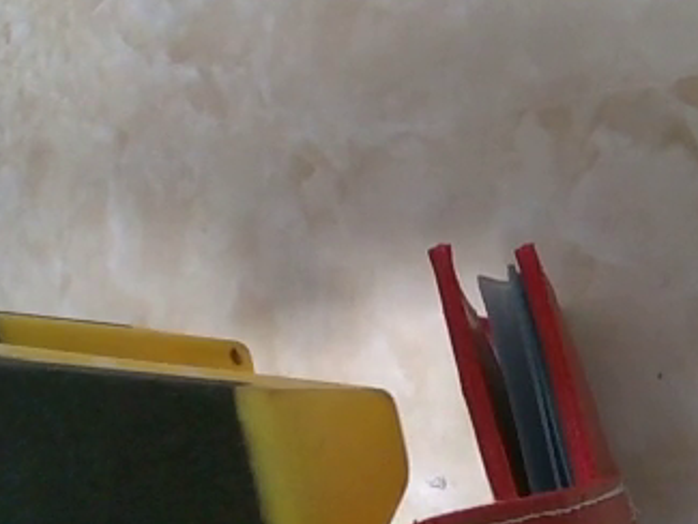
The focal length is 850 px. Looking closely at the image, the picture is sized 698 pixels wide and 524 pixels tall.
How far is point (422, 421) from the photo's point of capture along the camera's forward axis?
0.774 ft

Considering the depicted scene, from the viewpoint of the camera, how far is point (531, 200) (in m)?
0.213

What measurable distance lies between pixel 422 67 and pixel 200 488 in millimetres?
173

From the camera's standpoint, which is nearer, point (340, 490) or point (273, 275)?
point (340, 490)

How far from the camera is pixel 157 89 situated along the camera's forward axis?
0.347m

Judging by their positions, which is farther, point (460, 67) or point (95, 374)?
point (460, 67)

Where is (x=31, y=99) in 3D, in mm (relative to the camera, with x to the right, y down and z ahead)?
(-160, -82, 435)

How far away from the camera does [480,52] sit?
228 mm

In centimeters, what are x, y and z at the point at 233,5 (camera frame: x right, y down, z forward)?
(-4.2, -9.4, 31.1)

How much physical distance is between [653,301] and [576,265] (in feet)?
0.072

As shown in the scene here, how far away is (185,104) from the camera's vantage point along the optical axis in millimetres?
331

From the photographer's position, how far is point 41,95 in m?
0.427

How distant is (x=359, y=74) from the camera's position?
26.1 centimetres

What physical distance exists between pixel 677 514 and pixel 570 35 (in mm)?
116

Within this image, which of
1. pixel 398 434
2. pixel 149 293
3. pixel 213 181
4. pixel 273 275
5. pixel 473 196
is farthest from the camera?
pixel 149 293

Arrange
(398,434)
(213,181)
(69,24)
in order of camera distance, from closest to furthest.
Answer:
(398,434)
(213,181)
(69,24)

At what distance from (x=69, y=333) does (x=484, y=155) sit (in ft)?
0.374

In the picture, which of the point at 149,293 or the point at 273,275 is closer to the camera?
the point at 273,275

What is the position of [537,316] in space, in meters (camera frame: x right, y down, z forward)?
(0.033, 0.010, 0.148)

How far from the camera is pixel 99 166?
37.9 centimetres

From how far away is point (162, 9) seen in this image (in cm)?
34.7

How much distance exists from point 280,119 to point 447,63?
73 millimetres

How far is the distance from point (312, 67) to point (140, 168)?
109 mm
